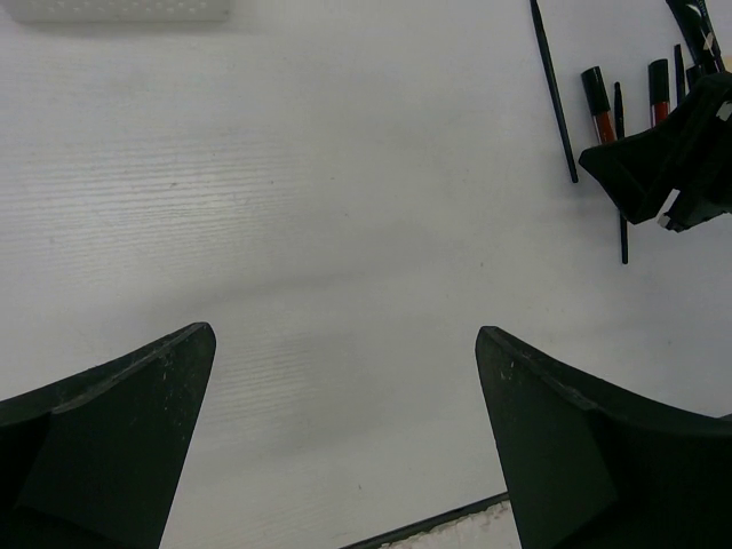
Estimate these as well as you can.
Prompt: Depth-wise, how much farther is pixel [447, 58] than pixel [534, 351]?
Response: Around 21.9 centimetres deeper.

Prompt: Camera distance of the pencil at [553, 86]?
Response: Approximately 36.5 centimetres.

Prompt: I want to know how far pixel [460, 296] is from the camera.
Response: The depth is 34.7 centimetres.

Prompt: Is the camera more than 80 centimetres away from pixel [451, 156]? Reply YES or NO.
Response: NO.

